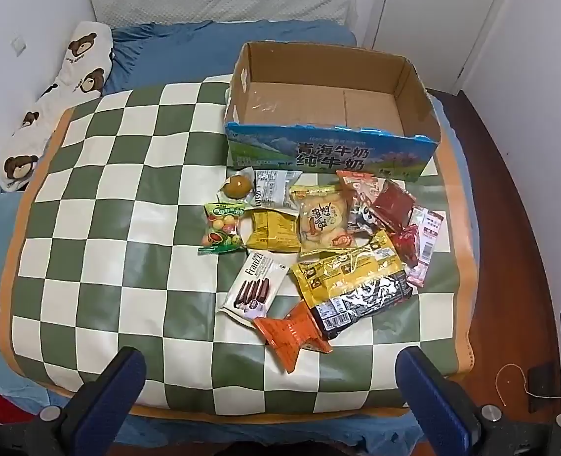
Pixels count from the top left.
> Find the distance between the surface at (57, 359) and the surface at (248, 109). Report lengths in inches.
Around 21.2in.
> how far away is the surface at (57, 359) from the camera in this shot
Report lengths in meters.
0.339m or so.
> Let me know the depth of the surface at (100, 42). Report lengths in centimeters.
The camera is 106.5cm from the surface at (100, 42).
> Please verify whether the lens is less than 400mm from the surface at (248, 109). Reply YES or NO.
NO.
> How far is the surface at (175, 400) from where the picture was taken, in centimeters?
35.8cm, roughly.
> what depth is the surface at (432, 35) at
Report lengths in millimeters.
It's roughly 1686mm from the lens.
